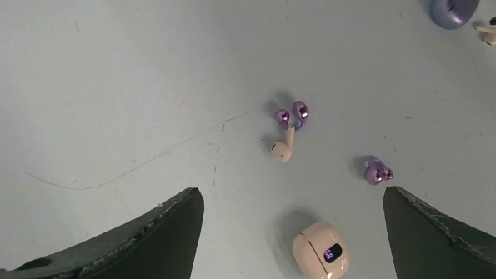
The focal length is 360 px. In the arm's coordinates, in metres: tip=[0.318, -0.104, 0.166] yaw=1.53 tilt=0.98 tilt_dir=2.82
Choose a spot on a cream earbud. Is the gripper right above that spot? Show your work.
Cream earbud: pixel (282, 148)
Spot straight below the gripper: (221, 181)
Offset right in the image: about 0.050 m
Offset up in the image: about 0.027 m
Image right, in the arm's axes = (cos(yaw), sin(yaw)) = (cos(1.53), sin(1.53)) = (0.041, 0.999)
Image up, in the arm's axes = (-sin(yaw), cos(yaw)) = (-0.999, 0.041)
Move = offset right * image right + offset up * image up = 0.050 * (0.041, 0.999) + 0.027 * (-0.999, 0.041) = (-0.025, 0.051) m
Goal = tip + move = (0.318, -0.104) + (-0.025, 0.051) = (0.293, -0.053) m
Length of the move = sqrt((-0.025)^2 + 0.051^2) = 0.057 m
Lined up (within 0.02 m)? 0.057 >= 0.02, so no
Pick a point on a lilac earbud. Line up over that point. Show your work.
Lilac earbud: pixel (378, 173)
Spot straight below the gripper: (221, 181)
Offset right in the image: about 0.149 m
Offset up in the image: about 0.004 m
Image right, in the arm's axes = (cos(yaw), sin(yaw)) = (cos(1.53), sin(1.53)) = (0.041, 0.999)
Image up, in the arm's axes = (-sin(yaw), cos(yaw)) = (-0.999, 0.041)
Move = offset right * image right + offset up * image up = 0.149 * (0.041, 0.999) + 0.004 * (-0.999, 0.041) = (0.002, 0.149) m
Goal = tip + move = (0.318, -0.104) + (0.002, 0.149) = (0.320, 0.045) m
Length of the move = sqrt(0.002^2 + 0.149^2) = 0.149 m
Lined up before moving (within 0.02 m)? 0.149 >= 0.02, so no
